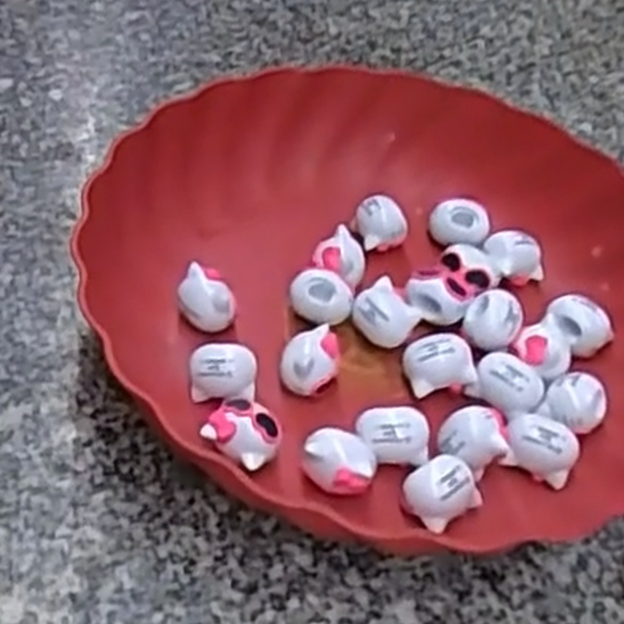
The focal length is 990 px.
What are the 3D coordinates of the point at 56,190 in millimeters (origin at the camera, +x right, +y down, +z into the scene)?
(-120, -57, 453)

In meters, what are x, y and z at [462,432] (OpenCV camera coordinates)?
(0.053, 0.043, 0.371)

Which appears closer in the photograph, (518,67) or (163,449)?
(163,449)

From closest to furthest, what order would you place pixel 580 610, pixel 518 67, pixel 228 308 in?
pixel 580 610
pixel 228 308
pixel 518 67

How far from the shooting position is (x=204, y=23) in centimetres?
58.0

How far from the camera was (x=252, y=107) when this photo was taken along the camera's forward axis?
1.518ft

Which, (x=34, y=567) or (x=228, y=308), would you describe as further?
(x=228, y=308)

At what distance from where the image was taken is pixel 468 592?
1.158 ft

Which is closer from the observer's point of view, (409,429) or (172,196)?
(409,429)

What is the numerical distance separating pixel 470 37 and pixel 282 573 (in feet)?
1.272

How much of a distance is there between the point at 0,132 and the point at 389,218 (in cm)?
19.6

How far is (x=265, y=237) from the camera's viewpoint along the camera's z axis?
470 mm

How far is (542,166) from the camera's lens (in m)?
0.469

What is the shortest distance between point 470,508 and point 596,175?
6.86 inches

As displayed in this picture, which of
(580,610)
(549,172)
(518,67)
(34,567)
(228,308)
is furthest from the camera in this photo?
(518,67)

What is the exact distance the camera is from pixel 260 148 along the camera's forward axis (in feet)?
1.538

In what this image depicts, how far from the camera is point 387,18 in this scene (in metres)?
0.617

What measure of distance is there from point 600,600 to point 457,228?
174 mm

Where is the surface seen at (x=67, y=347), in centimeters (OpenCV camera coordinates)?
(-9.9, 1.5, 39.2)

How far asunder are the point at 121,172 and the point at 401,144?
151 millimetres

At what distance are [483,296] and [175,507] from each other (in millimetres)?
158

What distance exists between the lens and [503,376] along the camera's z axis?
0.396 metres

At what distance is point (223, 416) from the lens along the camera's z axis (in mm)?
355
